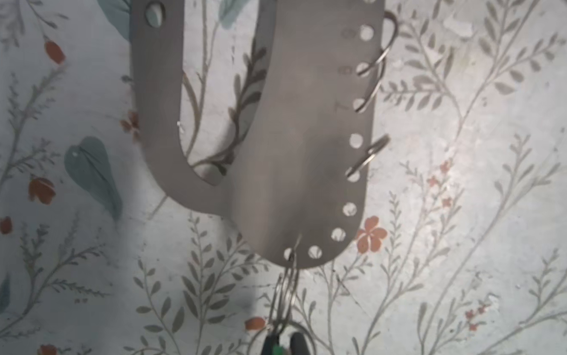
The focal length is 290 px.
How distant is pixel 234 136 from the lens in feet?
0.37

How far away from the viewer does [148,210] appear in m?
0.12

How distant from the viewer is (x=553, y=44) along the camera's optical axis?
0.10m

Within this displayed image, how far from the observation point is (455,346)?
0.12m

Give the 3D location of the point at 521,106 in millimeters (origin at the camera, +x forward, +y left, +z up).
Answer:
(105, -86, 24)

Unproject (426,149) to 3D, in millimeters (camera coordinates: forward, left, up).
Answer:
(110, -54, 10)

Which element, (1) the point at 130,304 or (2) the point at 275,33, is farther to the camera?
(1) the point at 130,304

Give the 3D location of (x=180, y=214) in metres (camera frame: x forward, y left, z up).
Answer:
(0.119, 0.043, -0.014)

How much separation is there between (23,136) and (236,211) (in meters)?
0.09

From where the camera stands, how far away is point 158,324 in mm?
130

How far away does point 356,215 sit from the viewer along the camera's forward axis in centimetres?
11.3

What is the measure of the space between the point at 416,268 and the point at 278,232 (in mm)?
59

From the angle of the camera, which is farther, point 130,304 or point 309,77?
point 130,304

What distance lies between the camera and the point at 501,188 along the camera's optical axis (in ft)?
0.36

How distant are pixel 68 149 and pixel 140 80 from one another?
0.136 feet

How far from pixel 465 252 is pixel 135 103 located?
14.1cm

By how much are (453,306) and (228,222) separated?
101 mm

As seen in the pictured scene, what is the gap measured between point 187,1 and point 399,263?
124 millimetres

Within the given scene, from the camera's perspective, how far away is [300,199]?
0.365 feet

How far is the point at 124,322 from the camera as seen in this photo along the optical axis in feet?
0.43

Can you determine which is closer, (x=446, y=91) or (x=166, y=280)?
(x=446, y=91)
